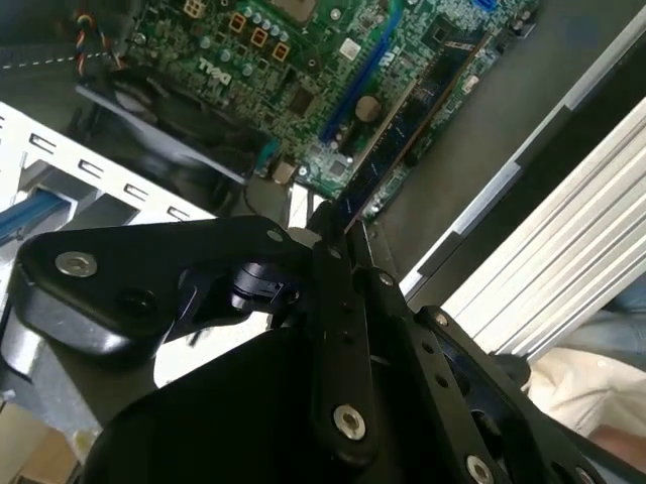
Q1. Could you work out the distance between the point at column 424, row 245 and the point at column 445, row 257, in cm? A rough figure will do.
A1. 6 centimetres

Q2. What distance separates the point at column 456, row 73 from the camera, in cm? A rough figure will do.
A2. 13 centimetres

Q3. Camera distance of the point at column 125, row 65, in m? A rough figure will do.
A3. 0.29 metres

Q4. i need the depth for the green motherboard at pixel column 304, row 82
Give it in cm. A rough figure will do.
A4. 32 centimetres

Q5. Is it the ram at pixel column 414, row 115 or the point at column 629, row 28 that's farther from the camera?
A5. The point at column 629, row 28

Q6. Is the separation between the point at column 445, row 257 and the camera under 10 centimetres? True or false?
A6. False

